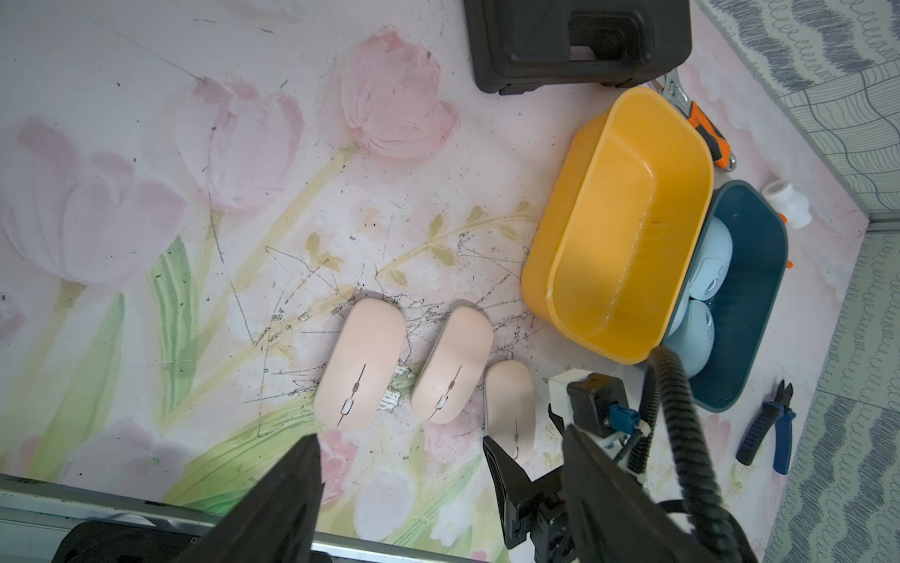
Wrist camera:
The fingertips would draw level with the yellow bin near (607, 262) after a forward move of 11.3 inches.
Taken left-right from the claw, the yellow bin near (607, 262) is located 7.9 inches right.
